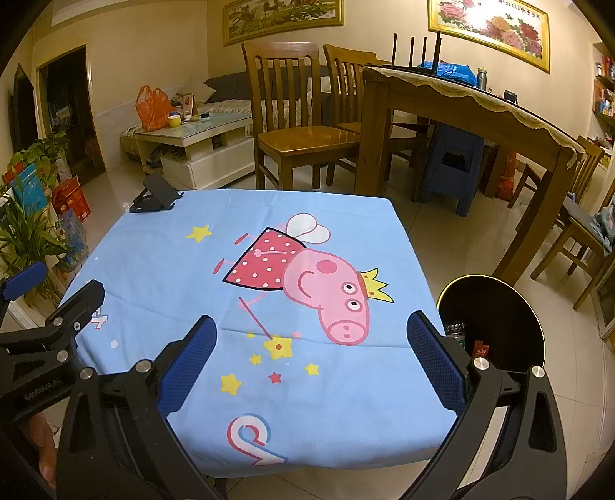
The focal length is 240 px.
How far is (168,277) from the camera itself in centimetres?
31.6

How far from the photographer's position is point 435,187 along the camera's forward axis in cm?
130.2

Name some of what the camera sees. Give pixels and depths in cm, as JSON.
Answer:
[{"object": "black round bin", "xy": [495, 319], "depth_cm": 36.4}]

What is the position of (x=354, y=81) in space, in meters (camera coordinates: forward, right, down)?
(1.187, 0.271, -1.033)

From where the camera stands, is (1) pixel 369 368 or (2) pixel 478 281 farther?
(2) pixel 478 281

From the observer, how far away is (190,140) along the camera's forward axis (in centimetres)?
113.1

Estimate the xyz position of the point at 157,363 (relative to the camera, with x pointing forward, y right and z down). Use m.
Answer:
(0.063, -0.054, 0.041)

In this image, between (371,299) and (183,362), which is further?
(371,299)

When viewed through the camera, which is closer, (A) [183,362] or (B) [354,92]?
(A) [183,362]

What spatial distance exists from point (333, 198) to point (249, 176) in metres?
1.34

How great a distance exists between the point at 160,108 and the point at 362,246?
204.0 cm

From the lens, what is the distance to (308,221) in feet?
1.35

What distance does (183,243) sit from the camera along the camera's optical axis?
14.77 inches

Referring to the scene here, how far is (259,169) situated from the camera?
47.51 inches

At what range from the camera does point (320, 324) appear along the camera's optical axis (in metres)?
0.26

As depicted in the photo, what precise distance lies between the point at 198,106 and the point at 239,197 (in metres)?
2.94

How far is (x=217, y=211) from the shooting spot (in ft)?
1.47

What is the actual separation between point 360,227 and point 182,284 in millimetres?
306
